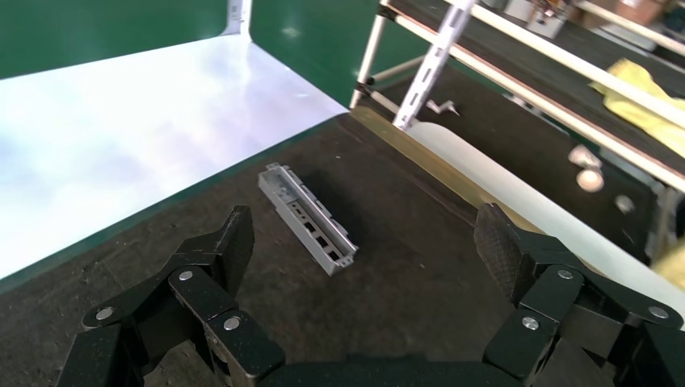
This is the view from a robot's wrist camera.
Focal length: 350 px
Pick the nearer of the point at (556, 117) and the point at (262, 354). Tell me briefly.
Should be the point at (262, 354).
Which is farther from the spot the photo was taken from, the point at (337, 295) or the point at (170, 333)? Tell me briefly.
That's the point at (337, 295).
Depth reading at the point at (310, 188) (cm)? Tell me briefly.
About 38cm.
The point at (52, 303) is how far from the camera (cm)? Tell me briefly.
Approximately 25cm.
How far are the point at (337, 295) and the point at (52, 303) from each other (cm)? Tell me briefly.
Roughly 21cm.
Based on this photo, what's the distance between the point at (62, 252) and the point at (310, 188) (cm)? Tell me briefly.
Straight line: 22cm.
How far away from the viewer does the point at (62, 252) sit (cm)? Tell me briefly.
Estimated at 28cm.
